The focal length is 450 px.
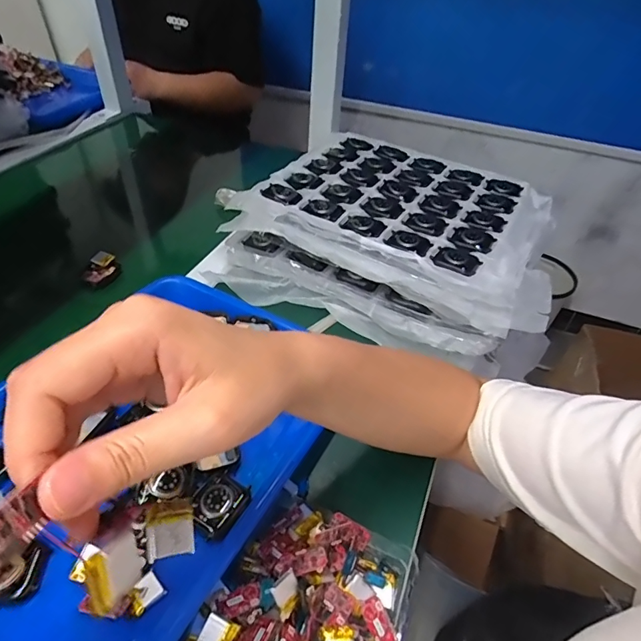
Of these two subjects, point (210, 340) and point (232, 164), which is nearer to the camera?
point (210, 340)

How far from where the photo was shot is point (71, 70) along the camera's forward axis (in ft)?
2.97

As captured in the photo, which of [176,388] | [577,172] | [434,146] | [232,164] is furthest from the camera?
[232,164]

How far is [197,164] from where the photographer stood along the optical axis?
118.5 centimetres

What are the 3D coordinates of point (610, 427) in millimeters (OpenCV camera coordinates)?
(164, 61, 257)

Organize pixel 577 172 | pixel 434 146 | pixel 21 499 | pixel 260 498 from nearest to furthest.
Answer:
pixel 21 499 < pixel 260 498 < pixel 577 172 < pixel 434 146

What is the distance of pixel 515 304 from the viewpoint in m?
0.43

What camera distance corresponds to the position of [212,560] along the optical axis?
11.87 inches

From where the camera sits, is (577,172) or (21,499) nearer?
(21,499)

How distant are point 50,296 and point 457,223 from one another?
0.79m

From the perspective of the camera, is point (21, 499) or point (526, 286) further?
point (526, 286)

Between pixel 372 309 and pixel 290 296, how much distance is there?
9.3 cm

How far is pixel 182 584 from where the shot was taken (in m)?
0.29

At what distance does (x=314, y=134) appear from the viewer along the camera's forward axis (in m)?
0.69

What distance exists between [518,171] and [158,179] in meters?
0.82

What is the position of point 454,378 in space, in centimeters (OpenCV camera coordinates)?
(9.6, 4.2, 32.4)

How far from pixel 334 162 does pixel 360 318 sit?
0.22 m

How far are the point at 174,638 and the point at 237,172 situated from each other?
1.09 m

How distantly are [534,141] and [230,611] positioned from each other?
3.127 ft

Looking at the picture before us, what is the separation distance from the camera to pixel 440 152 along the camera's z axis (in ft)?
3.39

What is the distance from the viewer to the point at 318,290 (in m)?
0.49

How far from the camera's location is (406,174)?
0.56m

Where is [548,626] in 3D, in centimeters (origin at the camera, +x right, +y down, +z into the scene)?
(18.2, 24.4, 36.2)
